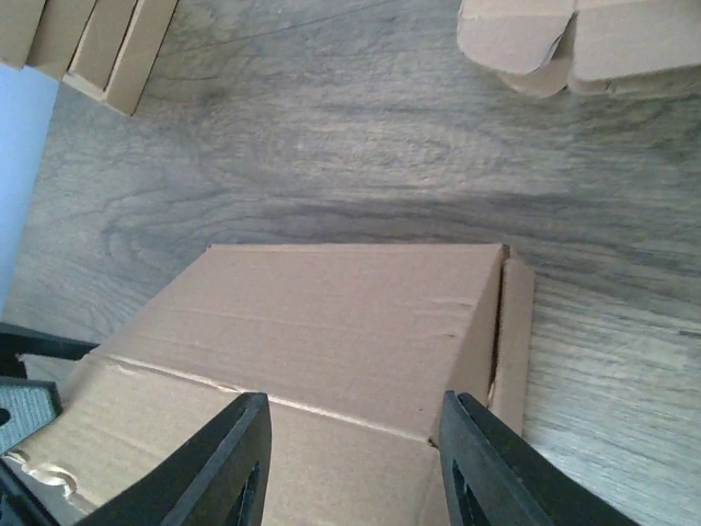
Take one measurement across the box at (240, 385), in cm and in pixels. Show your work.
True span ≈ 21.0 cm
Edges: (65, 385), (525, 385)
Apparent span = 525 − 65 = 460 px
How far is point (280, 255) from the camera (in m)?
0.224
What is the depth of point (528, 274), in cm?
19.8
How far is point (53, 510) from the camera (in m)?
0.418
